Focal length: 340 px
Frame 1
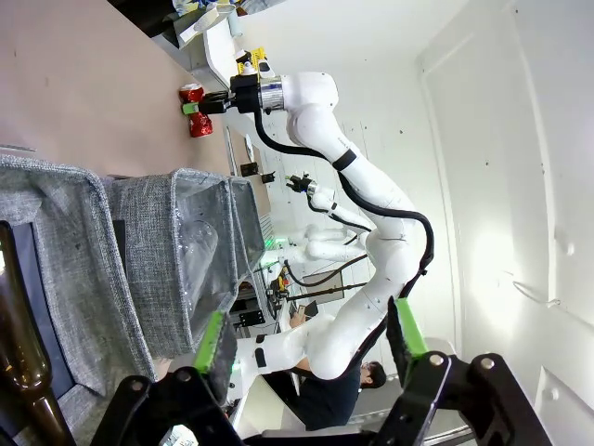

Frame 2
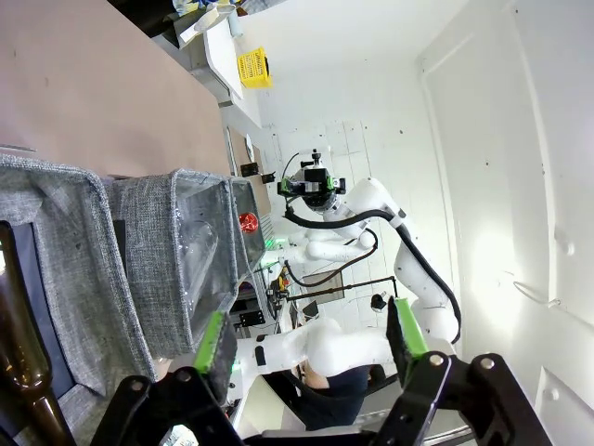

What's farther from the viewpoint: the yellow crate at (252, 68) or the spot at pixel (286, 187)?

the yellow crate at (252, 68)

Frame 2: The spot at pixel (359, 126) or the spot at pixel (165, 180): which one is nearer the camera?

the spot at pixel (165, 180)

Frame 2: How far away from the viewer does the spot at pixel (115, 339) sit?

0.29 m

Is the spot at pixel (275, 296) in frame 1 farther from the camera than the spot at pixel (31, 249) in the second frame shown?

yes

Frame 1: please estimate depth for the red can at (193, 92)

0.69 m

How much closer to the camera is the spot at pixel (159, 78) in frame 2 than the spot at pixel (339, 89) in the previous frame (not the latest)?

2.63 m

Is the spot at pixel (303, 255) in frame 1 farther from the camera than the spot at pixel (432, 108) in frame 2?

no

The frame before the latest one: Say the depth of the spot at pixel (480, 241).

2.82 m

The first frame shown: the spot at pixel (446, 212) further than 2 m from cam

yes

